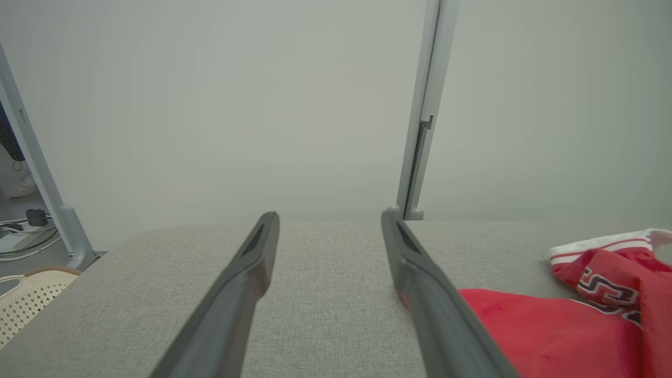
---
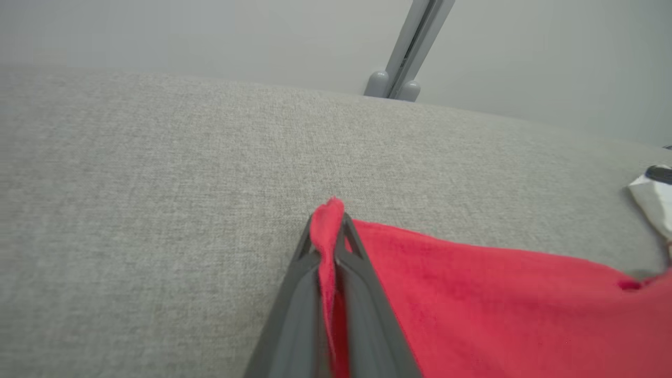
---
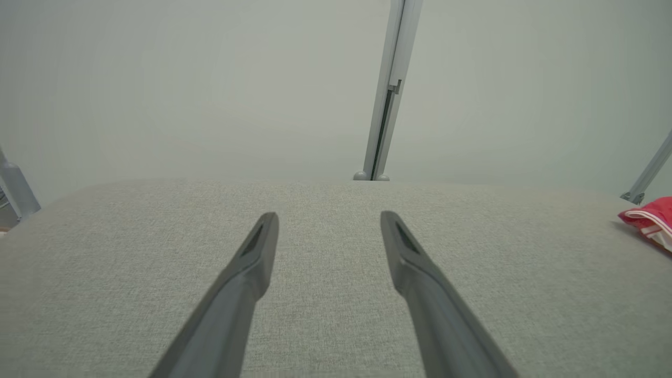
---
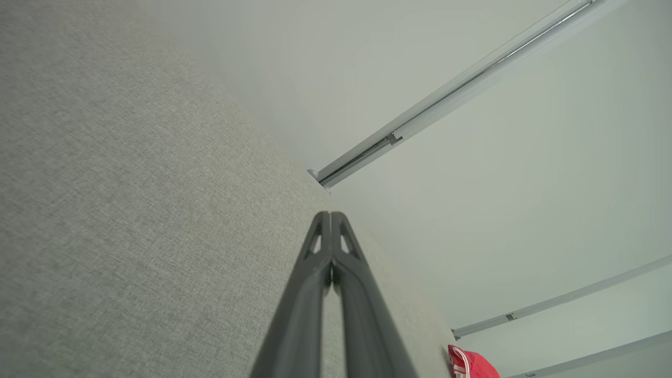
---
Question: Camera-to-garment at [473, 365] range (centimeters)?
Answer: ~47.3 cm

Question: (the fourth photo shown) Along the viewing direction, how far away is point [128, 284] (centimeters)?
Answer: ~14.1 cm

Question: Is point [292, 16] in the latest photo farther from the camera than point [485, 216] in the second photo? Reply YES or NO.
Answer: YES

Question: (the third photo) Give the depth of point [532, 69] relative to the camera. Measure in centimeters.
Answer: ~67.7 cm

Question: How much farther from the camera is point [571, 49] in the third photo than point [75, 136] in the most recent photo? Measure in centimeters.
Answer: 49.7 cm

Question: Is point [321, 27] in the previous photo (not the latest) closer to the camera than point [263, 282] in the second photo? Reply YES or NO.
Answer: NO

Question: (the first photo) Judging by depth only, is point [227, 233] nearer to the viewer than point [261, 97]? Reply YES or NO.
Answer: YES

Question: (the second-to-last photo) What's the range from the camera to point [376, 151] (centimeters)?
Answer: ~76.9 cm

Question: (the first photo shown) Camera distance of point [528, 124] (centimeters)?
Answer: ~68.0 cm

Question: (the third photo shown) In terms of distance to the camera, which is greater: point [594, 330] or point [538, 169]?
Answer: point [538, 169]

